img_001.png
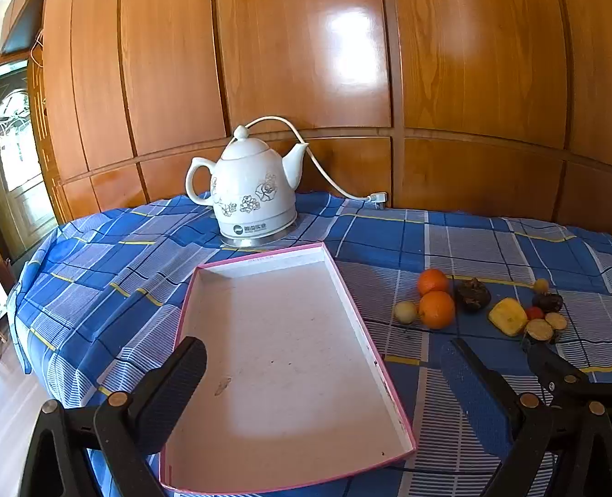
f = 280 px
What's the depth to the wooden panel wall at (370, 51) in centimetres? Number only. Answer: 43.6
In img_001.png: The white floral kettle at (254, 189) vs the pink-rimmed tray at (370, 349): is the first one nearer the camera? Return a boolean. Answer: false
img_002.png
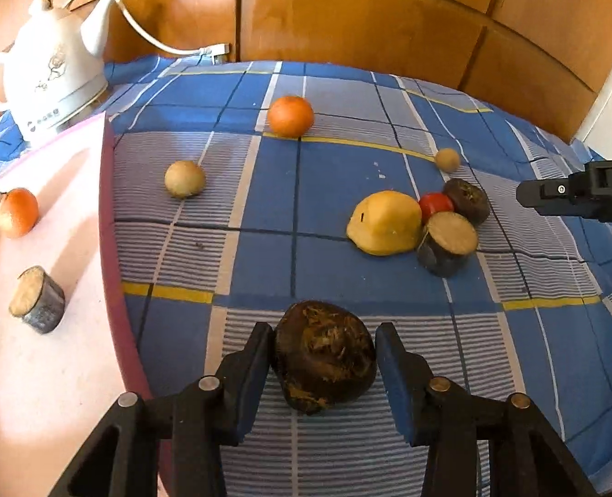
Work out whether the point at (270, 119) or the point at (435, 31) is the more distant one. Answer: point at (435, 31)
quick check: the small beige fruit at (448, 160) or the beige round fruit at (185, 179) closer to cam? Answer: beige round fruit
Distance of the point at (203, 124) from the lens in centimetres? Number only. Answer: 23.2
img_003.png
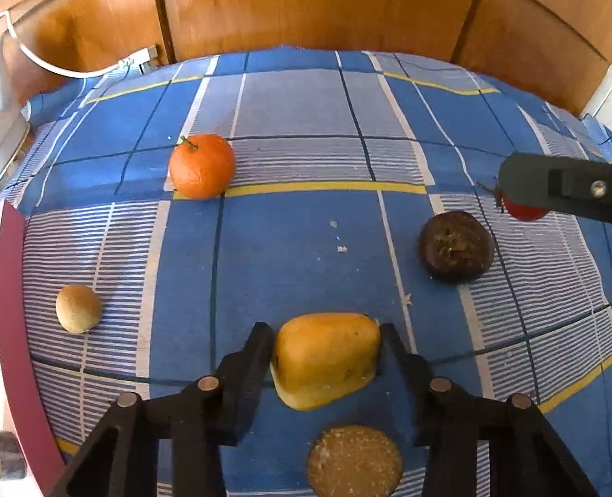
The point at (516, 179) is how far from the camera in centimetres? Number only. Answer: 7.4
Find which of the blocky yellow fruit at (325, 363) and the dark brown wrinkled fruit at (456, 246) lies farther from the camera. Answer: dark brown wrinkled fruit
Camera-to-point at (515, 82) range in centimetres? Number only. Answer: 31.2
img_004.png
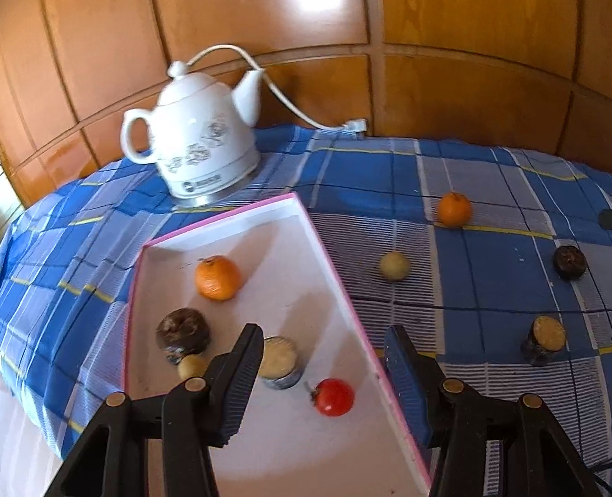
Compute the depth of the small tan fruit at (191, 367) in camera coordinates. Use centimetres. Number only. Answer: 18.3
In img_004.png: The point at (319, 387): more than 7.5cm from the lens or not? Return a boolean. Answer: true
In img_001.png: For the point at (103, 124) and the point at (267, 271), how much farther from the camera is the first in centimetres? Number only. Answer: 32.7
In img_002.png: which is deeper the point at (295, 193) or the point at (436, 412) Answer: point at (295, 193)
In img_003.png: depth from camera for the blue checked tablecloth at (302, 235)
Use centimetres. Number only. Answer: 15.2
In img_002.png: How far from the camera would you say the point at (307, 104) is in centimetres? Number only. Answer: 21.7
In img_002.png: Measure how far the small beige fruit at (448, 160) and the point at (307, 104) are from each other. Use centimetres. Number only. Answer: 13.5
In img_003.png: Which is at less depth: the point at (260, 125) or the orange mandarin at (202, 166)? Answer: orange mandarin at (202, 166)
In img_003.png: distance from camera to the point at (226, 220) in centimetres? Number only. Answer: 15.5
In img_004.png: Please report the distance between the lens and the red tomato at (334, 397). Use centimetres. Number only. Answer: 15.4
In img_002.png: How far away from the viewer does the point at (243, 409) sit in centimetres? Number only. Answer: 6.9
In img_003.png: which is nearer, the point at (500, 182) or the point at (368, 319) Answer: point at (500, 182)
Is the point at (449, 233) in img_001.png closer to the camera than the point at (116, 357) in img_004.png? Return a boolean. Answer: false
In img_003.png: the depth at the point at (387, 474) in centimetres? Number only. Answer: 7.4
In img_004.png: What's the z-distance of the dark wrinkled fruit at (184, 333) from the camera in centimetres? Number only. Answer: 20.1
